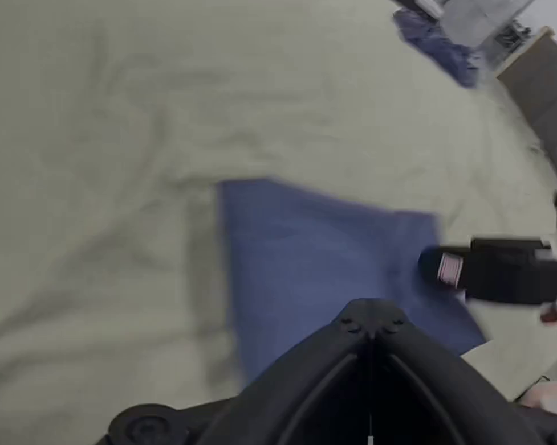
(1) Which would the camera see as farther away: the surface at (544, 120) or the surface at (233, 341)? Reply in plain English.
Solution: Depth comparison of the surface at (544, 120) and the surface at (233, 341): the farther is the surface at (544, 120).
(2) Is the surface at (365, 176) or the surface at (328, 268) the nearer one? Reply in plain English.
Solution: Between the surface at (365, 176) and the surface at (328, 268), the one that comes first in depth is the surface at (328, 268).
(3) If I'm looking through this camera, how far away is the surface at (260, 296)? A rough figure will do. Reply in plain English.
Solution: The camera is separated from the surface at (260, 296) by 22 cm.
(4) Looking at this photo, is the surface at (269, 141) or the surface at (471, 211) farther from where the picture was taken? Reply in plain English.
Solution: Of the surface at (269, 141) and the surface at (471, 211), the one farther from the camera is the surface at (471, 211).
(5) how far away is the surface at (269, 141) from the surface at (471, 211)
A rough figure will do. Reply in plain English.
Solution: The direct distance between the surface at (471, 211) and the surface at (269, 141) works out to 34 cm.
